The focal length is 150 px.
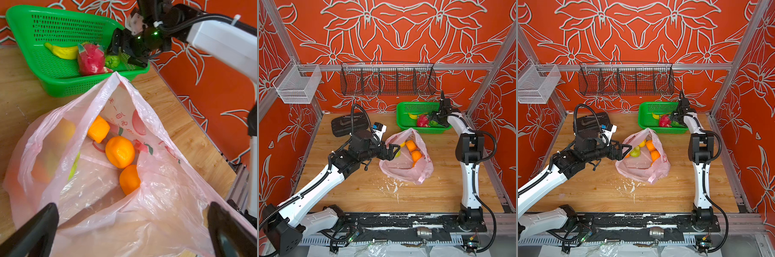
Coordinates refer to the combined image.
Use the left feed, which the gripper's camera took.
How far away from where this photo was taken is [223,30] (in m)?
0.271

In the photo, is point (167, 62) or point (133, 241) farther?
point (167, 62)

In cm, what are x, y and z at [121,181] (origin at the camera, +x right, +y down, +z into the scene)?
(-1.5, 11.5, 36.4)

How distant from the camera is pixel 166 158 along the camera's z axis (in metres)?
0.343

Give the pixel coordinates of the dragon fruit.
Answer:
(91,59)

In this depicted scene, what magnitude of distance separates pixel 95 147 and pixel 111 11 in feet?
1.649

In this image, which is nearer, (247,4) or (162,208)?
(162,208)

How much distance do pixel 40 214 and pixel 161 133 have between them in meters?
0.227

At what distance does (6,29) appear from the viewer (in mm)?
433

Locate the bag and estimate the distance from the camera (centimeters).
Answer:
[158,204], 31.4 centimeters

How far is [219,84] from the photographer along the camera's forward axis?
2.032ft

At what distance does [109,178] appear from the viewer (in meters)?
0.384

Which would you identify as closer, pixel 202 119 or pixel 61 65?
pixel 61 65

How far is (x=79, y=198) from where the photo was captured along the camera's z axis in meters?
0.336

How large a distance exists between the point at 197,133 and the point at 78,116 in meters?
0.530

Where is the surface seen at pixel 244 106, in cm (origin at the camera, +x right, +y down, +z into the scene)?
(45.3, -8.2, 58.3)

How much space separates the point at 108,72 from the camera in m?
0.487

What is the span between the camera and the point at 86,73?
46.4 centimetres

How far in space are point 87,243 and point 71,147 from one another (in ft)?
0.708
